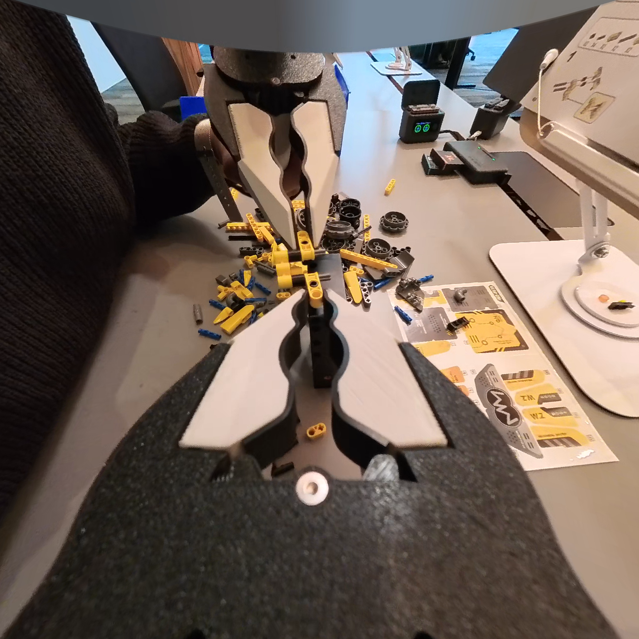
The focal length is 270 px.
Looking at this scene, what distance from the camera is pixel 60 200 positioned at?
209 mm

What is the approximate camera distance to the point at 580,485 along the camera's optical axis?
0.192 metres

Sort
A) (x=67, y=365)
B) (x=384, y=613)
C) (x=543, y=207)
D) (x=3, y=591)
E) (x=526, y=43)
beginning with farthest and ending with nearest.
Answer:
(x=543, y=207) → (x=526, y=43) → (x=67, y=365) → (x=3, y=591) → (x=384, y=613)

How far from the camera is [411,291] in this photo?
0.307m

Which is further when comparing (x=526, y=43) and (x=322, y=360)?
(x=526, y=43)

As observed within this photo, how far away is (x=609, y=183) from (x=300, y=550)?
0.286 meters

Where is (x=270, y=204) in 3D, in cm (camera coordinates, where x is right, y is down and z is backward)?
(-3.0, -7.1, -16.4)

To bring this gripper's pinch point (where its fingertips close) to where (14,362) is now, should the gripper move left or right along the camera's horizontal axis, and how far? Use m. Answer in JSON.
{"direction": "left", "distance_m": 0.204}

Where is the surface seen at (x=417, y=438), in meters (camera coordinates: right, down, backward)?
(0.024, 0.029, -0.066)

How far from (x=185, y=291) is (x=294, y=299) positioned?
240 millimetres

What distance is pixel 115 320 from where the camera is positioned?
28.7 centimetres

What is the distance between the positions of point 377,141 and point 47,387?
0.661m

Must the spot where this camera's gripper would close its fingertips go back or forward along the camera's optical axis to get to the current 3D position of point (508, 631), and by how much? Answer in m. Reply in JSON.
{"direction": "back", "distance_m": 0.116}

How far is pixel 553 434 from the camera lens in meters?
0.214

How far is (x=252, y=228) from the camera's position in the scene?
1.197 feet

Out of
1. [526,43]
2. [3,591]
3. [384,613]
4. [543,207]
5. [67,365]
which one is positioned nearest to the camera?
[384,613]

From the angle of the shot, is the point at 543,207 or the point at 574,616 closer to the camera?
the point at 574,616

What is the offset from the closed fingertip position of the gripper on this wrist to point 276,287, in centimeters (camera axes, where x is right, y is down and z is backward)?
(-5.1, -2.3, -16.4)

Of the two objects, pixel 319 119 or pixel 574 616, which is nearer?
pixel 574 616

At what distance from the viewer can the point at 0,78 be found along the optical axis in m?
0.175

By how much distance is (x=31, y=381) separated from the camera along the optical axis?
7.48 inches

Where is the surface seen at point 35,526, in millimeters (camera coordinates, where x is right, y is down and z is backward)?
(-192, 140, -181)

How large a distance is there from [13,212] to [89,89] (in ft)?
0.474

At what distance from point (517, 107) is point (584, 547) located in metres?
0.714

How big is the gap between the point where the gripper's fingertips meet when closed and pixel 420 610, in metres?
0.128

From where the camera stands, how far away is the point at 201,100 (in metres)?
0.439

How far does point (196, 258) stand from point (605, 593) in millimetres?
451
